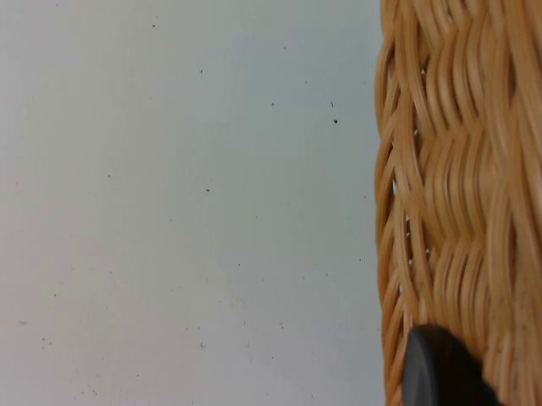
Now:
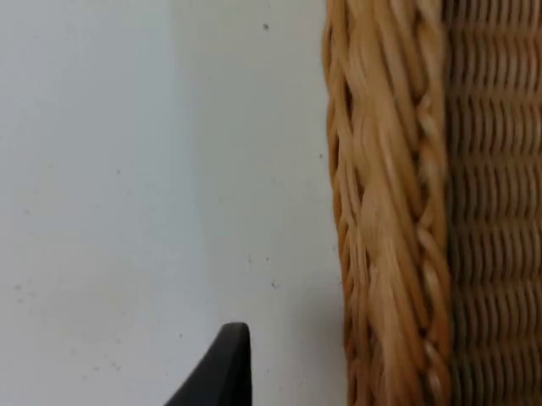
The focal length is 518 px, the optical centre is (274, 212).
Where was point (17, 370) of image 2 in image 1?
[39, 389]
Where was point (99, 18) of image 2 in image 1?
[106, 186]
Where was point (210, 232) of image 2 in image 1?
[162, 310]
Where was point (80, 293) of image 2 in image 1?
[81, 345]
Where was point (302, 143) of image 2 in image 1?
[225, 256]
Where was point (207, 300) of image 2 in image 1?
[157, 353]
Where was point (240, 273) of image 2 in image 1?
[180, 337]
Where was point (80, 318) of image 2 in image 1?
[79, 360]
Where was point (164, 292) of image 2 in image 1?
[131, 347]
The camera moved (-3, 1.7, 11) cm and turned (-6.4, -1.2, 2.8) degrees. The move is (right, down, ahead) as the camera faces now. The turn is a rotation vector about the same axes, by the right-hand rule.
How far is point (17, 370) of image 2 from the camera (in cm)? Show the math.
In image 1: (39, 389)
Lens distortion: small
Corrected for the turn = (39, 389) rotated by (6.4, 1.2, -2.8) degrees = (66, 336)
Parallax in x = 66 - 17 = 49 px
Pixels from centre = 66 - 274 = -208 px
Depth = (focal length · move right - pixels from centre · move ahead) / parallax = (518 · (-3) - (-208) · 11) / 49 = (-1554 - (-2288)) / 49 = 734 / 49 = 15.0 cm
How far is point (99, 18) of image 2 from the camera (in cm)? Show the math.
In image 1: (106, 186)
Lens distortion: small
Corrected for the turn = (106, 186) rotated by (6.4, 1.2, -2.8) degrees = (114, 136)
Parallax in y = 136 - 18 = 118 px
Pixels from centre = 136 - 212 = -76 px
Depth = (focal length · move down - pixels from centre · move ahead) / parallax = (518 · 1.7 - (-76) · 11) / 118 = (880.6 - (-836)) / 118 = 1716.6 / 118 = 14.5 cm
